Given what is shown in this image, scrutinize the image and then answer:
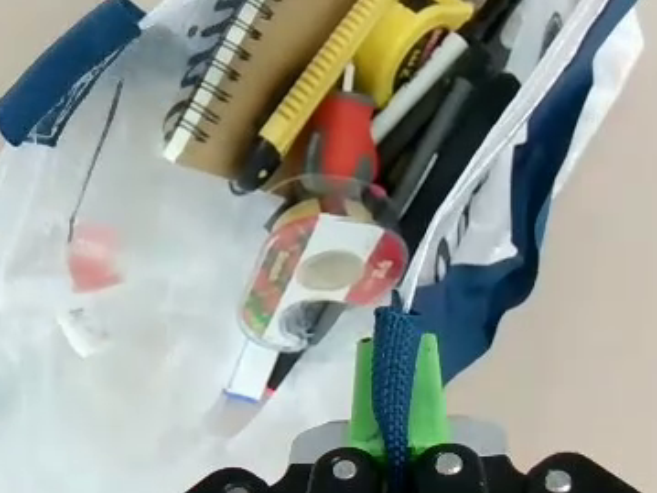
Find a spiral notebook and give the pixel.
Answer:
[271,76]

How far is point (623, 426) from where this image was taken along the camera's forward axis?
1.203ft

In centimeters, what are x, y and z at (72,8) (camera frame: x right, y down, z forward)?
(-16.0, -15.1, 38.3)

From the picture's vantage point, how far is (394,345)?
0.131m

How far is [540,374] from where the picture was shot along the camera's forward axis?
37.0 cm

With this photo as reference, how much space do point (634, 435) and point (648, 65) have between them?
0.725 ft

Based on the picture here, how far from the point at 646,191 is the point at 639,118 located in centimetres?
4.3

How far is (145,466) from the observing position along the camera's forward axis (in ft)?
1.175

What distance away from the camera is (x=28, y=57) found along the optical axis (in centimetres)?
38.2

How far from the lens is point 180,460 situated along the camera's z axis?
14.57 inches

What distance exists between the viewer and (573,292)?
36.9cm

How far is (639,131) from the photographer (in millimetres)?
366

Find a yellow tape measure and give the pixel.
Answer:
(427, 30)

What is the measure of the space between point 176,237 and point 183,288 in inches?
1.20

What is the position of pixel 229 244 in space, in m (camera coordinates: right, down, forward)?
(-0.054, -0.001, 0.363)

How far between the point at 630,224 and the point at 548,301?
6.8cm

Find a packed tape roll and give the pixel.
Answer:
(317, 257)
